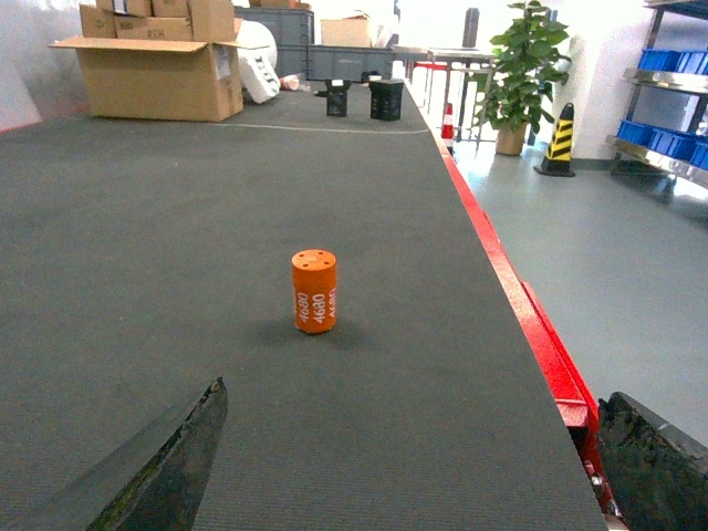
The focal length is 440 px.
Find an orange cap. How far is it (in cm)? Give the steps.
Location: (314, 292)
Edges: (314, 249), (314, 333)
Span in the image = 333 - 249 = 84 px
Real span ≈ 8.8 cm
Depth = focal length × real span / span in the image = 440 × 8.8 / 84 = 46.1 cm
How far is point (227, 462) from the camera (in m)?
0.328
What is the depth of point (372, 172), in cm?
103.6
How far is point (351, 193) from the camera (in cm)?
90.5
